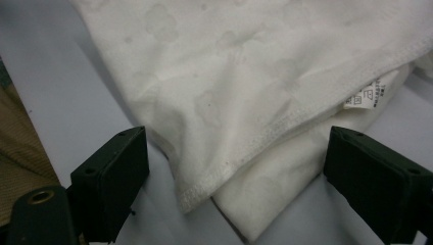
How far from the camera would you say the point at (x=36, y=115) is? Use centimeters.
11.9
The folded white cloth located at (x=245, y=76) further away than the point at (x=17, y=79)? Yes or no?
No
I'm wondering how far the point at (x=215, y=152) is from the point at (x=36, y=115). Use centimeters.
10.4
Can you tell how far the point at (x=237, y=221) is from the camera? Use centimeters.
8.7
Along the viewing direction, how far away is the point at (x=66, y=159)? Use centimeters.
10.8
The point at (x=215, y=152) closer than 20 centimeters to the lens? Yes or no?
Yes
